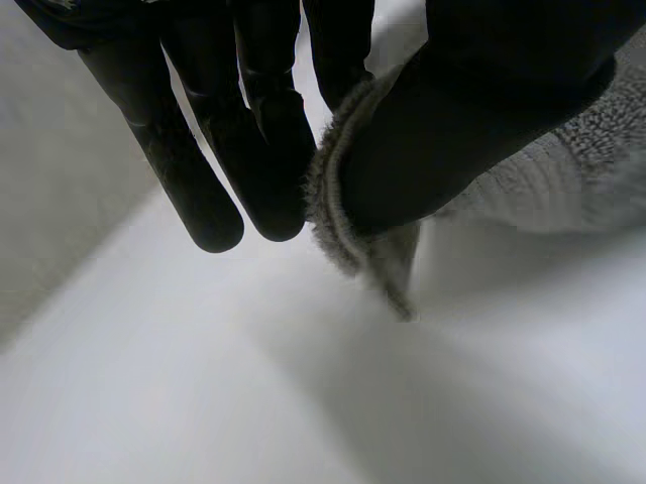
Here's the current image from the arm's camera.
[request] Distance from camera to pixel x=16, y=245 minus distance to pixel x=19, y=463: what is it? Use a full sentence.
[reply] Along the optical axis, pixel x=16, y=245 lies beyond pixel x=19, y=463 by 203mm.
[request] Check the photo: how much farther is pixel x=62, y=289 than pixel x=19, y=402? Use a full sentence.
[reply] From the viewpoint, pixel x=62, y=289 is farther than pixel x=19, y=402 by approximately 152mm.
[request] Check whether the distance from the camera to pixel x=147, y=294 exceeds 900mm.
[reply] no
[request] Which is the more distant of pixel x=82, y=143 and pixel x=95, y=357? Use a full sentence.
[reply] Comparing pixel x=95, y=357 and pixel x=82, y=143, the more distant object is pixel x=82, y=143.
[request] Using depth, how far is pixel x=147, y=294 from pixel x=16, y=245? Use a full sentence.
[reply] Pixel x=16, y=245 lies at a distance from pixel x=147, y=294 of about 288mm.
